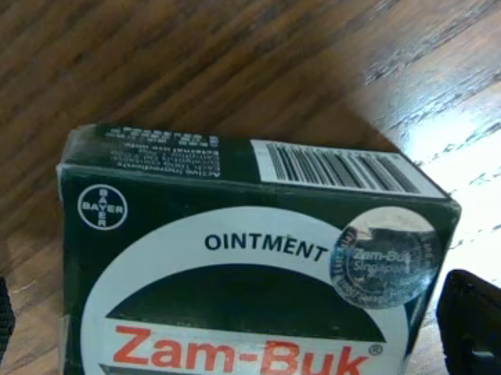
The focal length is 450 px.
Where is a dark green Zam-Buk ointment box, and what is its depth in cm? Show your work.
Position in the image: (255, 248)
Edge pixels: (64, 254), (443, 254)
Size in pixels = 443 − 64 = 379 px
Physical size ≈ 6.1 cm
Depth = focal length × physical size / size in pixels = 450 × 6.1 / 379 = 7.2 cm
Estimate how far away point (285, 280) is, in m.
0.072
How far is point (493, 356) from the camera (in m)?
0.069
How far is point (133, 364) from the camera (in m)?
0.078
